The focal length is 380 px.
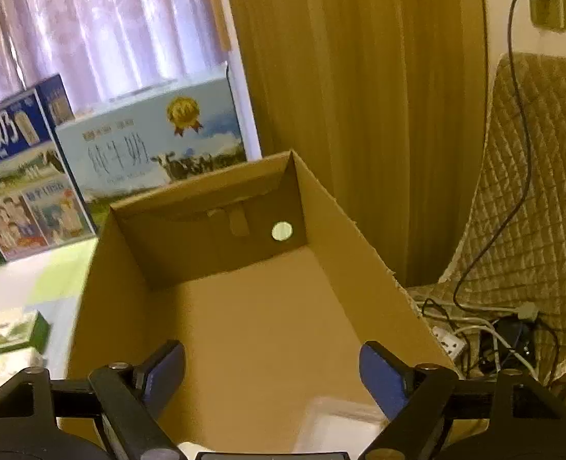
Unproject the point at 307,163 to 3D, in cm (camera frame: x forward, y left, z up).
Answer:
(74.2, -4.8, 12.9)

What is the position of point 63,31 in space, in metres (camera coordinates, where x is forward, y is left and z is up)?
(1.175, 0.838, 0.788)

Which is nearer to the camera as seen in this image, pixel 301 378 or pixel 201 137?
pixel 301 378

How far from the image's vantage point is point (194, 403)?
1.052ft

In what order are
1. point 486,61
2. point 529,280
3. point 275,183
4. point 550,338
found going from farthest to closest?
point 486,61 > point 529,280 > point 550,338 > point 275,183

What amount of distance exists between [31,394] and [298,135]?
681 mm

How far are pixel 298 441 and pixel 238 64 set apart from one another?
1.960 ft

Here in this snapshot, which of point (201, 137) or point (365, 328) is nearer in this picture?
point (365, 328)

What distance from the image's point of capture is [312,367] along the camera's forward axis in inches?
13.24

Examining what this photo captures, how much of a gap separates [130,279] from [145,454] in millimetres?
364

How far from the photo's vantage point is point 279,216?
0.449 m

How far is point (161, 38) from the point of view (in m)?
1.259

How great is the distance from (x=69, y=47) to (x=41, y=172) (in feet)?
3.394

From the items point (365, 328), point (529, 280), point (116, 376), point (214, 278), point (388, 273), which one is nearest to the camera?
point (116, 376)

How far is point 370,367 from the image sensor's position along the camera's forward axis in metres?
0.120

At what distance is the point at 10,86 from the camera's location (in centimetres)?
119.3

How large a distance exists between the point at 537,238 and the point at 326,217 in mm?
449

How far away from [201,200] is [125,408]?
351 mm

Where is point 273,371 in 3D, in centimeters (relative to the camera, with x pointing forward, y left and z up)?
(34.0, 0.9, -13.0)

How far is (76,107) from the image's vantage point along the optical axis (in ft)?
4.363

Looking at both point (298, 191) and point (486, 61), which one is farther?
point (486, 61)

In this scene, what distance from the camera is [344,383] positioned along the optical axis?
316mm

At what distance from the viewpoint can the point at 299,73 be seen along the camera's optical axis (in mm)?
647
